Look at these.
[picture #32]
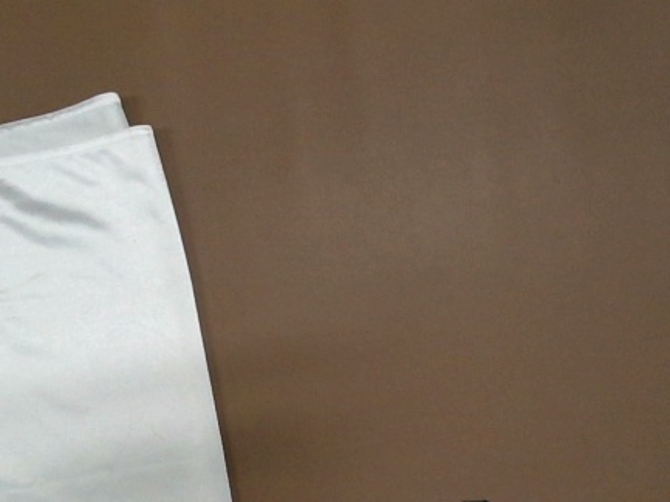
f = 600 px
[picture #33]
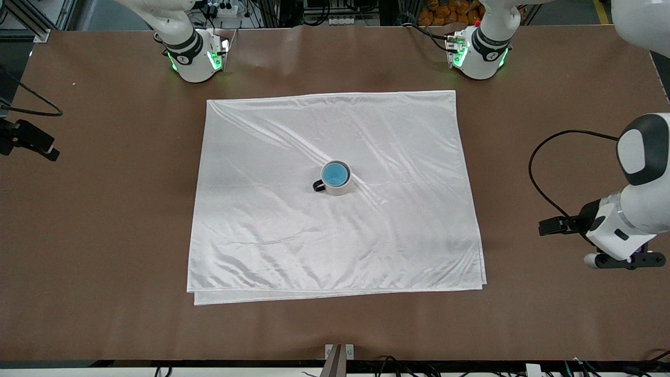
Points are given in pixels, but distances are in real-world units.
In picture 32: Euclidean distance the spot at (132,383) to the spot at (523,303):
16.2 inches
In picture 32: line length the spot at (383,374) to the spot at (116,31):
17.4 inches
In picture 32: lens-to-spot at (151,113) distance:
24.2 inches
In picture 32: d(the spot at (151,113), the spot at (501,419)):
18.9 inches
